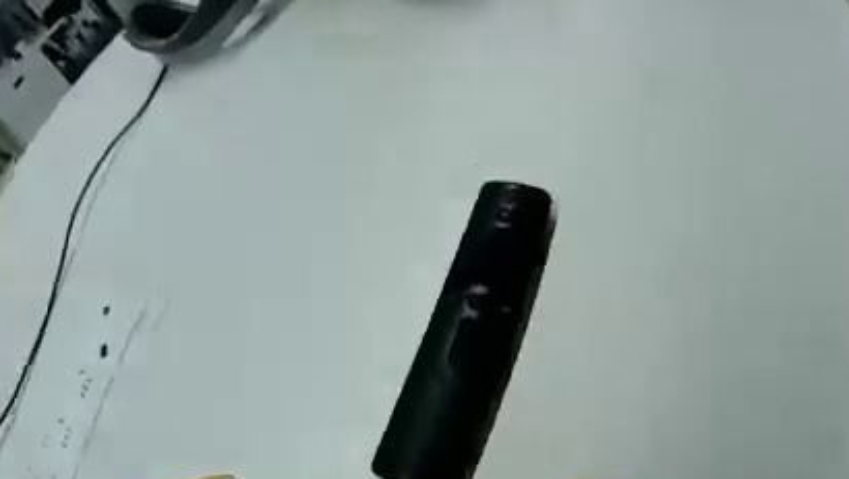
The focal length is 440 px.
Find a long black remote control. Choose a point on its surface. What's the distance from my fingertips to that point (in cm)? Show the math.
Where the fingertips would meet: pixel (391, 434), depth ~ 12.4 cm
Long black remote control: pixel (466, 339), depth ~ 19.5 cm
Forward = object depth - fingertip depth = 19.5 - 12.4 = 7.1 cm
Right of the fingertips ~ 3.3 cm
Down from the fingertips ~ -1.7 cm
Distance = sqrt(forward**2 + right**2 + down**2) = sqrt(7.1**2 + 3.3**2 + (-1.7)**2) = 8.0 cm
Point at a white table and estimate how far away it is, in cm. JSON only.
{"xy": [711, 150], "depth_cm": 21.8}
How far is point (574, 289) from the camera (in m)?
0.206
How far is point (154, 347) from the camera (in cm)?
26.7
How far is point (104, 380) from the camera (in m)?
0.267
